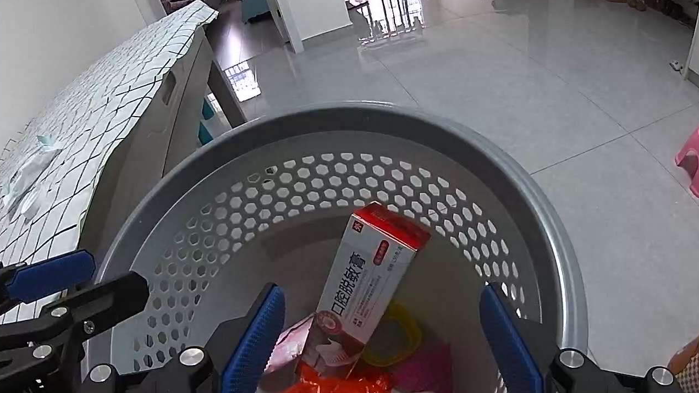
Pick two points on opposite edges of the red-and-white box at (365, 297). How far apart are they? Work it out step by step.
Actual size ≈ 5.0 cm
Edges: (329, 276), (385, 309)
Size in pixels = √((385 − 329)² + (309 − 276)²) = 65 px
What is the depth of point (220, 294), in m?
0.25
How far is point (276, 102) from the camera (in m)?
1.67
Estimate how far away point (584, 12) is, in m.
1.95
